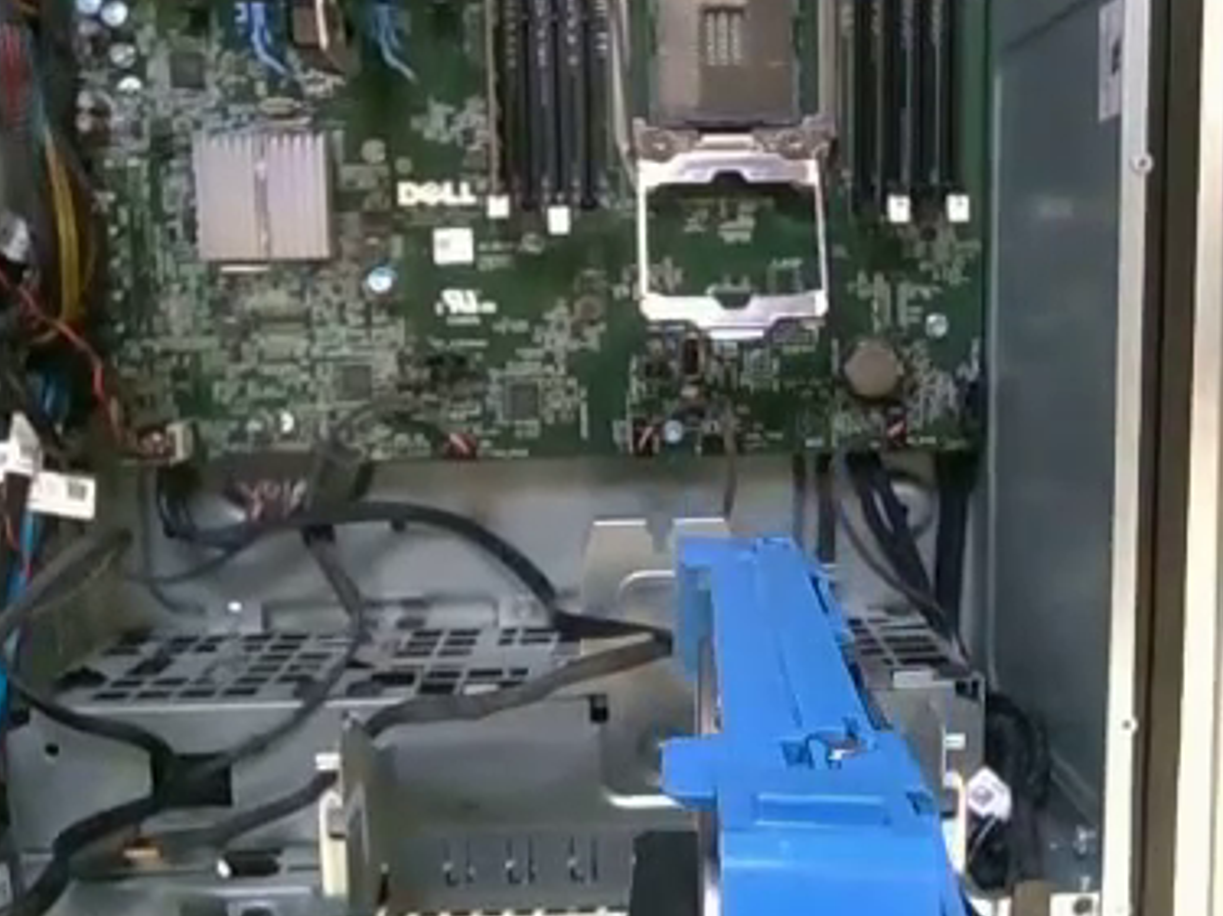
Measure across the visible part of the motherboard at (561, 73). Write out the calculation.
Actual size: about 31.1 cm
Endpoints: (76, 73), (983, 73)
Size in pixels = 983 - 76 = 907 px
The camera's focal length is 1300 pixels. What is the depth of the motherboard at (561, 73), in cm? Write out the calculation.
Depth = focal length * actual size / size in pixels = 1300 * 31.1 / 907 = 44.6 cm
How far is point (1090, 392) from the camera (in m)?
0.341
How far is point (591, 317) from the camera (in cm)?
45.7
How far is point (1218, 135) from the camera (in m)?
0.487
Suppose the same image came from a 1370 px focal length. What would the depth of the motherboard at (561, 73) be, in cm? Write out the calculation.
Depth = focal length * actual size / size in pixels = 1370 * 31.1 / 907 = 47.0 cm
